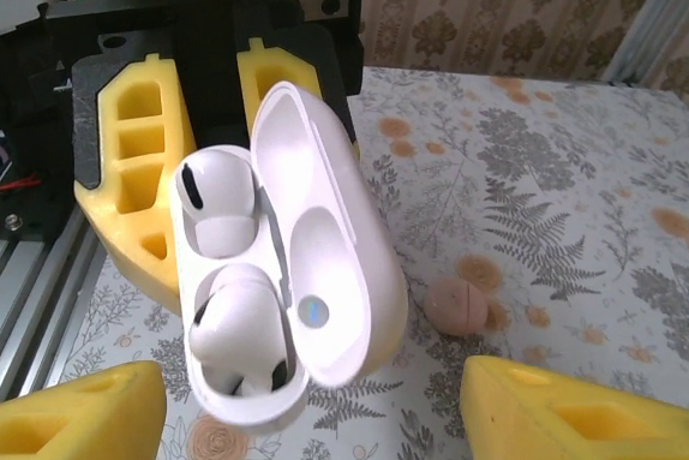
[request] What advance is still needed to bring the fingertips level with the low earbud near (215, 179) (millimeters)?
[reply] 14 millimeters.
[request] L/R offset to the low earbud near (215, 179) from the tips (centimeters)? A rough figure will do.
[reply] 2 centimeters to the left.
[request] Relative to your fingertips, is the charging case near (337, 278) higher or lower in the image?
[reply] Higher.
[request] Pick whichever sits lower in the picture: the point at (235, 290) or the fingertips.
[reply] The fingertips.
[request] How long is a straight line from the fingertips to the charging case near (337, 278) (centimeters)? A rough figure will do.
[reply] 3 centimeters.
